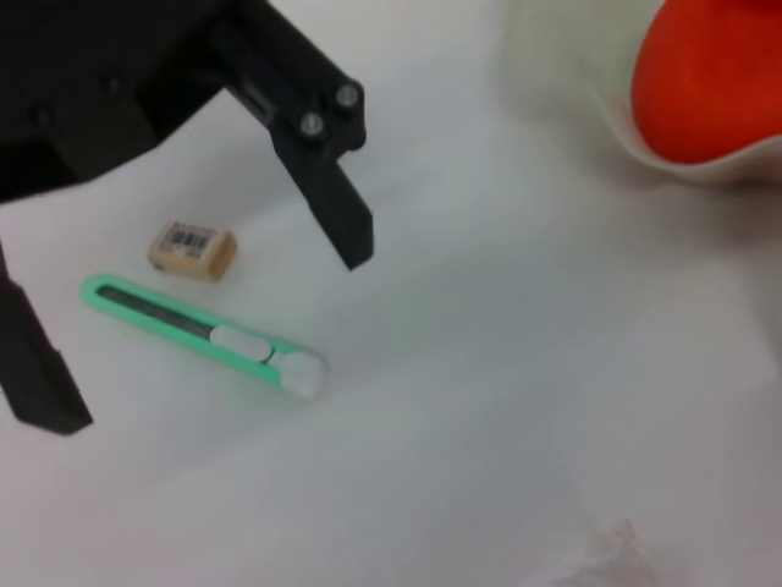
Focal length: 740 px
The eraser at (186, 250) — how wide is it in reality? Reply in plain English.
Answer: Looks like 2.3 cm.
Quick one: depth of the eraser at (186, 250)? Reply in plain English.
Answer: Roughly 31.9 cm.
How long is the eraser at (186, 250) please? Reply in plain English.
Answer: About 3.5 cm.
